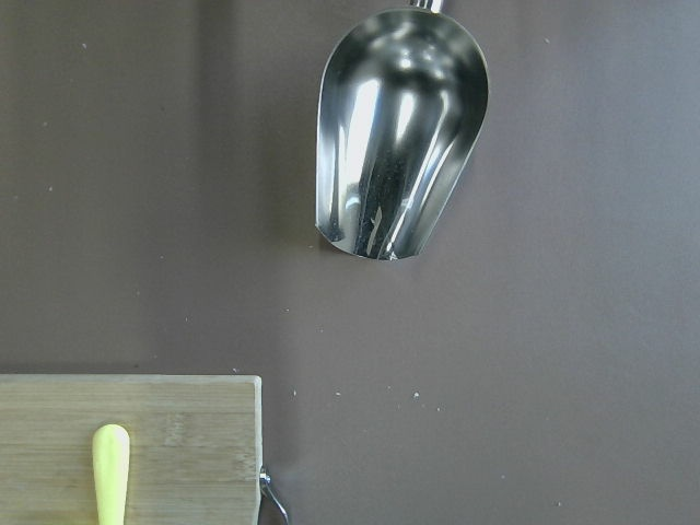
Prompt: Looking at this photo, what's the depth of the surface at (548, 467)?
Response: 33.7cm

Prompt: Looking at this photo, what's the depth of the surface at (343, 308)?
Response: 33.4cm

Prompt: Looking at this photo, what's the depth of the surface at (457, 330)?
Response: 33.4cm

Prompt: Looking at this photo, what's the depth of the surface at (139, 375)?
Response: 33.0cm

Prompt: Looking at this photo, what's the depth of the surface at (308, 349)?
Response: 33.5cm

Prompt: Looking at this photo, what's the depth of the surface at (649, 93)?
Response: 32.8cm

